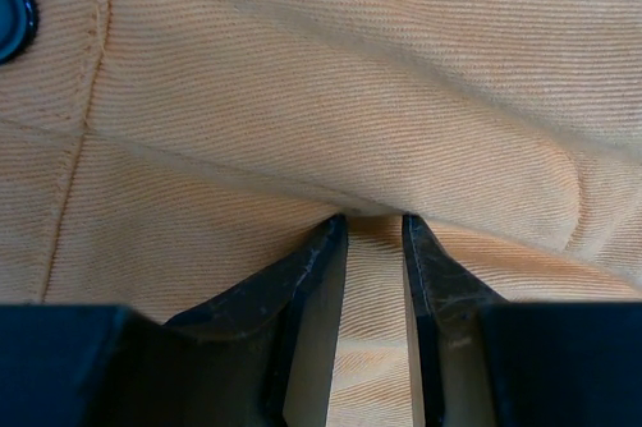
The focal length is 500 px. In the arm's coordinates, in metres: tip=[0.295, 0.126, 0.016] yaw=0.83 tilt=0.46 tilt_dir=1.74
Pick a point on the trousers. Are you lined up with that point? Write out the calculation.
Trousers: at (438, 51)
Where the gripper would land: (370, 225)
Error right in the picture ≈ 0.017 m
Error up in the picture ≈ 0.053 m
Picture right, in the arm's axes = (cos(yaw), sin(yaw)) = (cos(0.83), sin(0.83)) = (0.675, 0.738)
Picture up, in the arm's axes = (-sin(yaw), cos(yaw)) = (-0.738, 0.675)
Move = error right × picture right + error up × picture up = 0.017 × (0.675, 0.738) + 0.053 × (-0.738, 0.675) = (-0.028, 0.048) m
Goal = tip + move = (0.295, 0.126) + (-0.028, 0.048) = (0.267, 0.174) m
Distance to move = √((-0.028)² + 0.048²) = 0.056 m
Lined up (within 0.02 m)? 0.056 ≥ 0.02, so no
